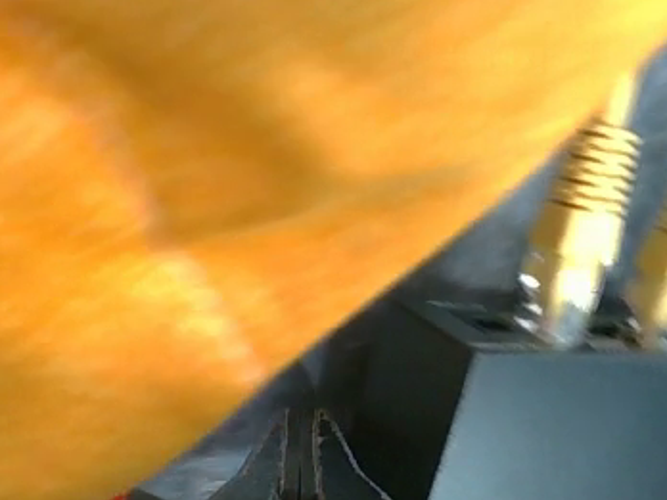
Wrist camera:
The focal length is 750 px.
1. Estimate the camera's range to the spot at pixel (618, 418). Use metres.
0.152 m
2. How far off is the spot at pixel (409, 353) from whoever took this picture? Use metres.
0.144 m
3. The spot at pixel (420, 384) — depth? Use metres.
0.140 m
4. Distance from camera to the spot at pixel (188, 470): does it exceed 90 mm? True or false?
True
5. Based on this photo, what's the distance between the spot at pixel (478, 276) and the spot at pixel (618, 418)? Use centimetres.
4.0 cm
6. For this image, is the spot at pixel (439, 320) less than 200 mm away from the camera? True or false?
True
